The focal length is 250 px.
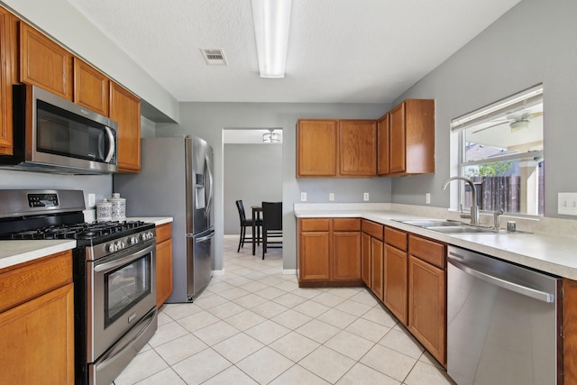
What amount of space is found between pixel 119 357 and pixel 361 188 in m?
3.20

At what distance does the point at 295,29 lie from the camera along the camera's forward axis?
1979mm

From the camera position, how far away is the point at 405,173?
2.74 meters

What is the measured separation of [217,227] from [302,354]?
214 centimetres

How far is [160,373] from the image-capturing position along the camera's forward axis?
1612 mm

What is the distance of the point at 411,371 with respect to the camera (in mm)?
1610

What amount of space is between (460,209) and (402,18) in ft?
5.61

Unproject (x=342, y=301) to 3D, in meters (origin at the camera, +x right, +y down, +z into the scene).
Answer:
(0.58, 1.18, 2.67)

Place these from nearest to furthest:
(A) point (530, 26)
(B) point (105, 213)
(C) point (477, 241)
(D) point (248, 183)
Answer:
(C) point (477, 241) < (A) point (530, 26) < (B) point (105, 213) < (D) point (248, 183)

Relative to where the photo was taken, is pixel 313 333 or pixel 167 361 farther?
pixel 313 333

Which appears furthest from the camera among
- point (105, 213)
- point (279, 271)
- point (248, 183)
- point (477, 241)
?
point (248, 183)

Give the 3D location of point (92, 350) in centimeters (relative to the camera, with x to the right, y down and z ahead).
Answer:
(-110, 89, 139)

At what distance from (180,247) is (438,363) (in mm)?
2454

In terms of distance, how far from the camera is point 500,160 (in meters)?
1.95

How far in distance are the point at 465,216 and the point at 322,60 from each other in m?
1.94

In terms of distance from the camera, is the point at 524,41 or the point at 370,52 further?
the point at 370,52

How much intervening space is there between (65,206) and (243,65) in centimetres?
201

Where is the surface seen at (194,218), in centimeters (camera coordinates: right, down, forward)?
(-103, 29, 270)

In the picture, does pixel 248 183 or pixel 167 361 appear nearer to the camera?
pixel 167 361

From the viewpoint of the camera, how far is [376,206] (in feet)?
12.0

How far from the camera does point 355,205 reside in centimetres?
364

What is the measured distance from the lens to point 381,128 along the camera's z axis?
10.6ft

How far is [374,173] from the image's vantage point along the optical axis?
3.40 m
